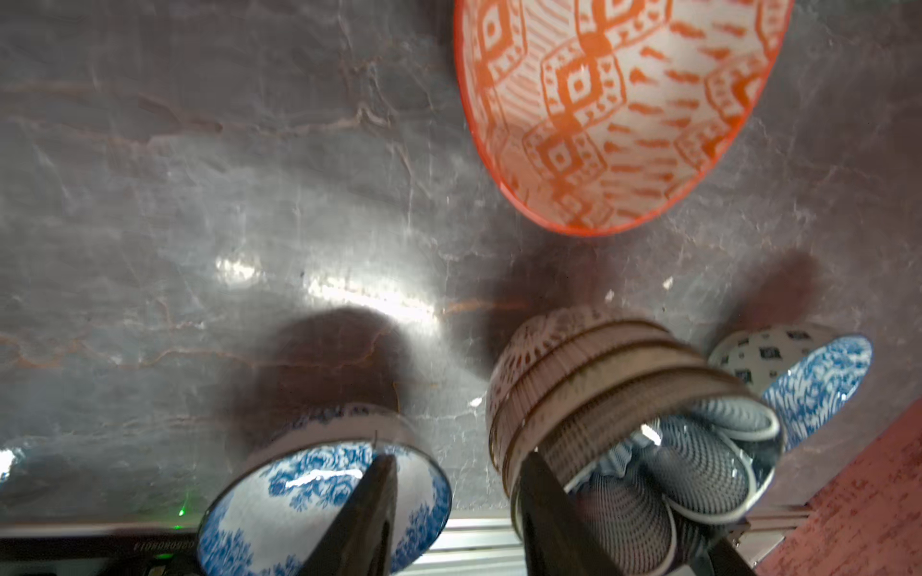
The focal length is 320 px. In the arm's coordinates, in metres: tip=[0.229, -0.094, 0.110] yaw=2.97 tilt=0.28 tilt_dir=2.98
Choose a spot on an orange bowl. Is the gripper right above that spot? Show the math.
Orange bowl: pixel (610, 92)
Going straight down, the gripper lands at: (407, 301)
Error right in the image ≈ 0.097 m
Error up in the image ≈ 0.095 m
Image right, in the arm's axes = (cos(yaw), sin(yaw)) = (cos(2.97), sin(2.97)) = (-0.985, 0.171)
Image up, in the arm's axes = (-sin(yaw), cos(yaw)) = (-0.171, -0.985)
Move = error right * image right + error up * image up = 0.097 * (-0.985, 0.171) + 0.095 * (-0.171, -0.985) = (-0.112, -0.077) m
Target = tip + move = (0.229, -0.094) + (-0.112, -0.077) = (0.117, -0.171) m
Length of the move = sqrt((-0.112)^2 + (-0.077)^2) = 0.136 m
Lined up (within 0.02 m)? 0.136 >= 0.02, so no
